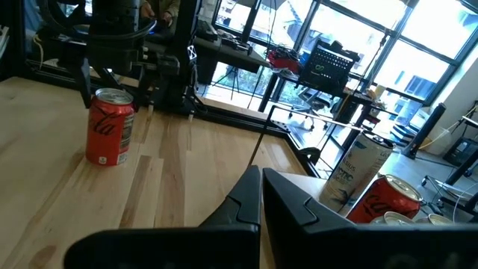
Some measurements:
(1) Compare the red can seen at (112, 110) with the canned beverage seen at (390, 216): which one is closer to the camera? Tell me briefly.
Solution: Should be the canned beverage.
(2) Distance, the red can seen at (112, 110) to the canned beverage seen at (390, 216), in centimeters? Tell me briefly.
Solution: My estimate is 39.5 cm.
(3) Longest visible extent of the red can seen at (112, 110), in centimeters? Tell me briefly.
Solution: It's 13.0 cm long.
